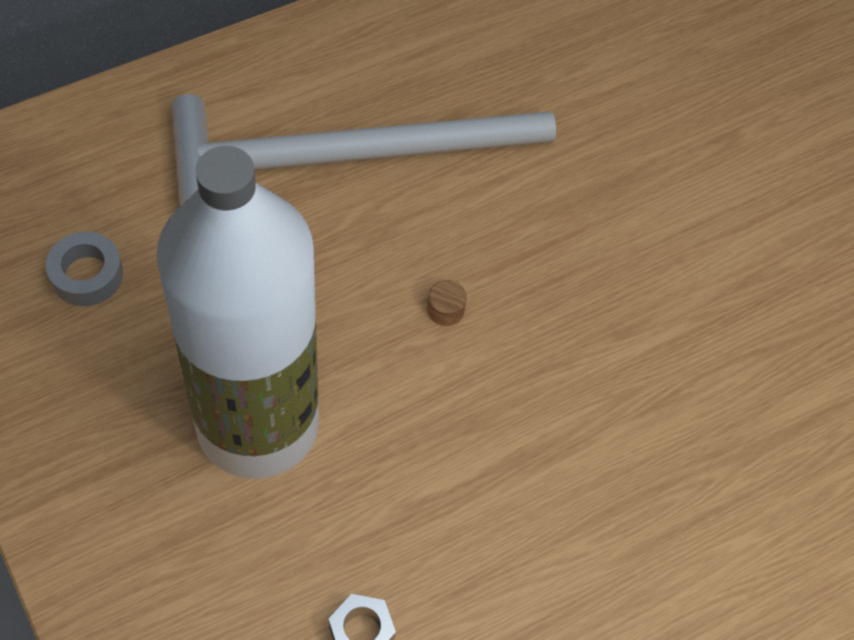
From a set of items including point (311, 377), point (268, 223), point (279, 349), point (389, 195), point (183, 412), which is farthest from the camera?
point (389, 195)

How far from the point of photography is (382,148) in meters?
1.054

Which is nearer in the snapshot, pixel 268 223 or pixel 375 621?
pixel 268 223

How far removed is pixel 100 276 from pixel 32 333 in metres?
0.064

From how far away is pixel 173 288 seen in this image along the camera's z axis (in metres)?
0.735

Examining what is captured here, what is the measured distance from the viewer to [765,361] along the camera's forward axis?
39.49 inches

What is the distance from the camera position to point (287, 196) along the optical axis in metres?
1.050

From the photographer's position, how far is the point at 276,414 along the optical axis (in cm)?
85.1

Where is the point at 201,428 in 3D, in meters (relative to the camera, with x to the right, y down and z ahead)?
(-0.152, 0.073, 0.896)

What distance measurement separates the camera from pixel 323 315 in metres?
1.001

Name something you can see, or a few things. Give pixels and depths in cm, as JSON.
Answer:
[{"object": "cylinder", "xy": [447, 302], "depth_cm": 98.6}, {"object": "hammer", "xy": [350, 140], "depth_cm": 105.0}]

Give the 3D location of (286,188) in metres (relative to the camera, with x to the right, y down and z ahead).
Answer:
(-0.112, -0.105, 1.054)

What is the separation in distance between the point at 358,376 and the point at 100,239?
22.1 centimetres

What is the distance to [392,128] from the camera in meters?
1.058

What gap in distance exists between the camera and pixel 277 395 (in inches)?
32.61

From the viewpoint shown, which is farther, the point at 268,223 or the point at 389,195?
the point at 389,195

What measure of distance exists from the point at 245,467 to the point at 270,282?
22.8 centimetres

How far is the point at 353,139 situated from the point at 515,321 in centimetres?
19.5
